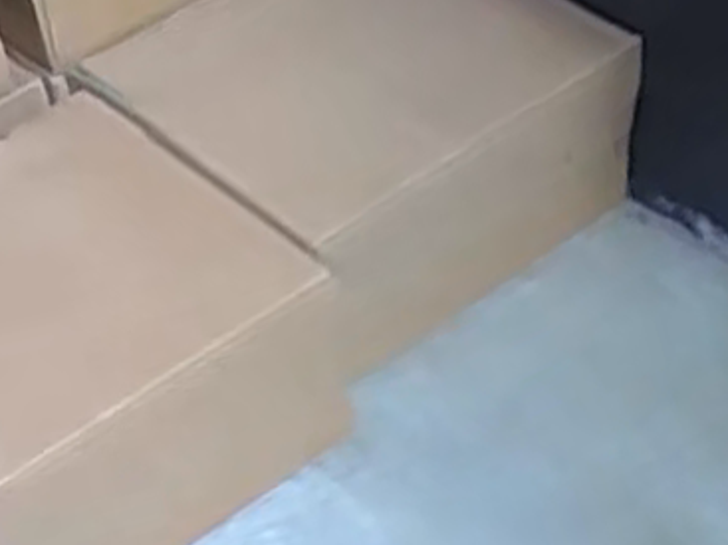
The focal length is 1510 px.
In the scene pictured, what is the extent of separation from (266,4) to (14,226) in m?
0.224

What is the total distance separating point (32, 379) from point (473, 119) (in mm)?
278

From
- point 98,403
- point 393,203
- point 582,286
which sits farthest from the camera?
point 582,286

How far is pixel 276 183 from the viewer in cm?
83.6

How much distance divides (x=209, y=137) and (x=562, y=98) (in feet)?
0.656

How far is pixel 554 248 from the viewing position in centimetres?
94.7

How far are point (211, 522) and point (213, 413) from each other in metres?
0.072

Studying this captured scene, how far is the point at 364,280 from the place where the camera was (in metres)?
0.786

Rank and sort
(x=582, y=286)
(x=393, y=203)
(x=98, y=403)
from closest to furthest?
(x=98, y=403) < (x=393, y=203) < (x=582, y=286)

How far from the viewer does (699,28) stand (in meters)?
0.908

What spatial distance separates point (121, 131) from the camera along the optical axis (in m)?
0.875

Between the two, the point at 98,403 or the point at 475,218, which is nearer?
the point at 98,403

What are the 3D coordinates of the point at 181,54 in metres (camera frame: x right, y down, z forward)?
(-0.111, -0.133, 0.922)

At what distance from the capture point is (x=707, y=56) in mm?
913

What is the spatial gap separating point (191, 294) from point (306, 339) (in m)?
0.072

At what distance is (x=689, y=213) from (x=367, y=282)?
0.828ft

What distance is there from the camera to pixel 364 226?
79.2 centimetres

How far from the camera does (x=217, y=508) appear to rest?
2.637 ft

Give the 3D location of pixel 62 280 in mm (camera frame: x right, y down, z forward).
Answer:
(-160, 4, 795)

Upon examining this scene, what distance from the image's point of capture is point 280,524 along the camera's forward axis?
32.16 inches

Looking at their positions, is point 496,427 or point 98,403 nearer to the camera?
point 98,403

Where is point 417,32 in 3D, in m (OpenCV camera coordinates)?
(0.031, -0.140, 0.886)

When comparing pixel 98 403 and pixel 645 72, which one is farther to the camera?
pixel 645 72
